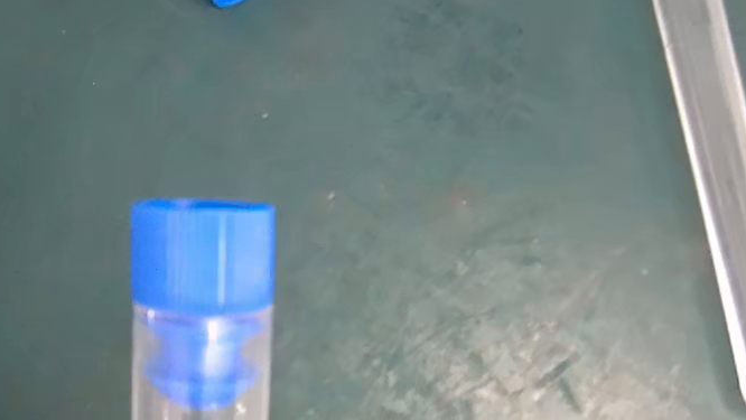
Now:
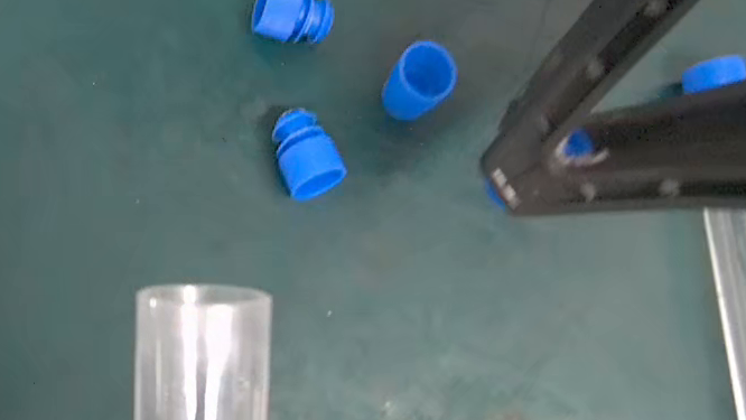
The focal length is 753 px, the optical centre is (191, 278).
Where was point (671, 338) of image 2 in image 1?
[617, 97]
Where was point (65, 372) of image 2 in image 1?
[11, 198]
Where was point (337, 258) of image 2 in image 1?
[268, 58]
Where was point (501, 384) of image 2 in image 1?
[444, 162]
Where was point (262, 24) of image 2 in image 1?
out of view
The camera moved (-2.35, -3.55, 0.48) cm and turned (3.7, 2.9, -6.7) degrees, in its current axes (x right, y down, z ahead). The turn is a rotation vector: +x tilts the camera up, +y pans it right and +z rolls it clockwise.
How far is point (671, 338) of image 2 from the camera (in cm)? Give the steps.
Same point in image 1: (617, 97)
Lens distortion: small, but non-square pixels can throw off triangulation
Estimated depth: about 21.1 cm
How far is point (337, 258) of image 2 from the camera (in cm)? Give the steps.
Same point in image 1: (268, 58)
Lens distortion: small, but non-square pixels can throw off triangulation
Estimated depth: about 20.5 cm
